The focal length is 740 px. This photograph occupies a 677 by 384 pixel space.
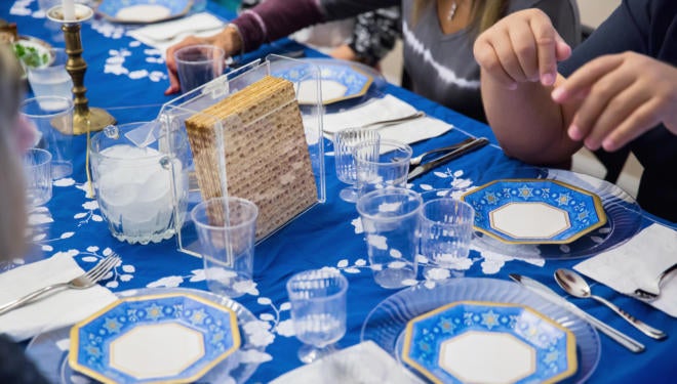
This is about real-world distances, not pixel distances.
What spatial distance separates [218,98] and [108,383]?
0.47 m

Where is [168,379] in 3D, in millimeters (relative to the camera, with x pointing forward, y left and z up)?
(868, 199, -220)

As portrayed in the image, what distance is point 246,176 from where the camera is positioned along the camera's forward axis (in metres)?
1.10

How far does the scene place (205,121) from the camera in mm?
1036

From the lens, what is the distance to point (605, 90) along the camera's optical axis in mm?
1029

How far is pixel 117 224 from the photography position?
1151 mm

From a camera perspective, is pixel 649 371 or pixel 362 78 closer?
pixel 649 371

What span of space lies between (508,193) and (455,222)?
0.20 metres

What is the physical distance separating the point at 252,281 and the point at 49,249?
335 mm

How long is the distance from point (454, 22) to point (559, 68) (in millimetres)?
406

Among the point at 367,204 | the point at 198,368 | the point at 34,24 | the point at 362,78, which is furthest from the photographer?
the point at 34,24

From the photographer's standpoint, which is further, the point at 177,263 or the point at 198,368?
the point at 177,263

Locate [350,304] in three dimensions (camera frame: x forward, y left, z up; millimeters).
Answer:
(1021, -16, -156)

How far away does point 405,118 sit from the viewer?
5.02 ft

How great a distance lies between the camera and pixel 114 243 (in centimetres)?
117

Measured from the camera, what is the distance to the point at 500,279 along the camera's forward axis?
106 centimetres

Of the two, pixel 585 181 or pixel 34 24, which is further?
pixel 34 24

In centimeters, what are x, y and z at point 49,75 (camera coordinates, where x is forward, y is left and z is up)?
(162, 63, 26)

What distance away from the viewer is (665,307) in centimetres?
99

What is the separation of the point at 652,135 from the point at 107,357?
1096 millimetres

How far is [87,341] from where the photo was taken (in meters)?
0.92

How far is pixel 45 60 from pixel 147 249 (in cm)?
74

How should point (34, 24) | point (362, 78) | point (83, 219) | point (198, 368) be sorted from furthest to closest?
point (34, 24) → point (362, 78) → point (83, 219) → point (198, 368)
